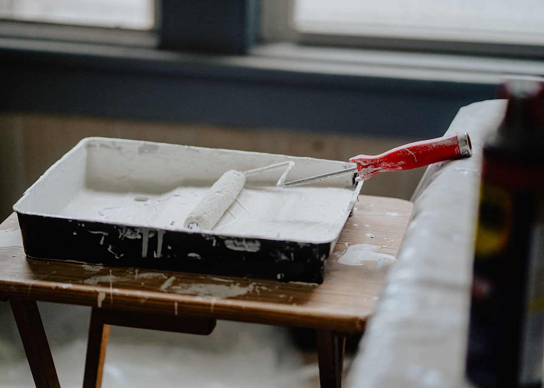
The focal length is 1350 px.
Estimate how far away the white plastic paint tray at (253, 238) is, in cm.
135.9
